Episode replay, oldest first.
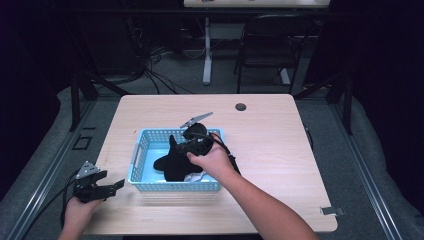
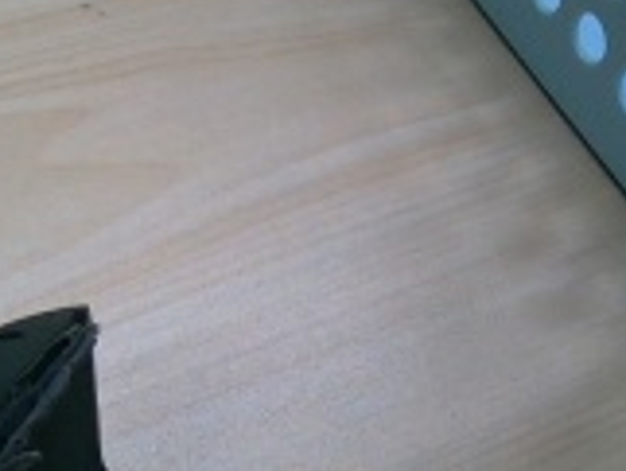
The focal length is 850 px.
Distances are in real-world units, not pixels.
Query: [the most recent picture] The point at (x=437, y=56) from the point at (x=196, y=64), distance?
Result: roughly 54 mm
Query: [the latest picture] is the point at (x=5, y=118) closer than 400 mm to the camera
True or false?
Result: true
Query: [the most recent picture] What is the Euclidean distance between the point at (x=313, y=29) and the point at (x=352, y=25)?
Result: I get 9 mm.
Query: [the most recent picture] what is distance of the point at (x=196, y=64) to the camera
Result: Somewhere near 190 mm.
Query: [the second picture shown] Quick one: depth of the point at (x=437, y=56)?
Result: 195 mm.
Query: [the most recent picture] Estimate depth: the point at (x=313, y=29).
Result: Roughly 198 mm from the viewpoint.
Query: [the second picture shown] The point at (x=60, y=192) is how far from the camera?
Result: 168 mm from the camera.
